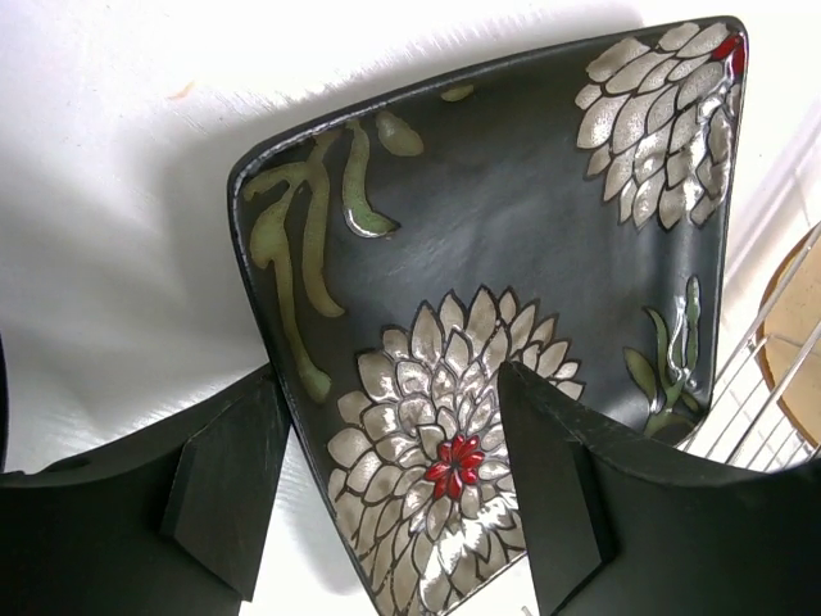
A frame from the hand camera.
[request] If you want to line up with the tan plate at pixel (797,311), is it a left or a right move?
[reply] Right.
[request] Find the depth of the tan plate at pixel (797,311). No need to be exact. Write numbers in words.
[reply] Ten inches.
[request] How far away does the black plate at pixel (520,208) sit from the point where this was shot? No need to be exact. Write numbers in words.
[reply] Seven inches.
